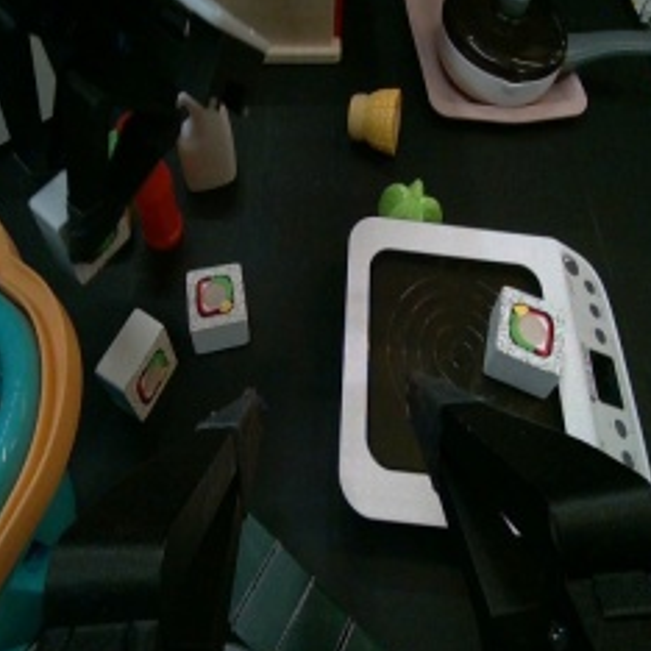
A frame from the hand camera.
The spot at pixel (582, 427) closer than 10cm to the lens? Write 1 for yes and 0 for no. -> 0
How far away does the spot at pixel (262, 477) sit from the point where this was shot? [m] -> 0.277m
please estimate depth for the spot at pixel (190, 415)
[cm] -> 29.2cm
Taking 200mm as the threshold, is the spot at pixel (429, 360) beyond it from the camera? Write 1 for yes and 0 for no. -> 1
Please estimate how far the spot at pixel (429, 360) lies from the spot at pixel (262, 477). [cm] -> 11.9cm
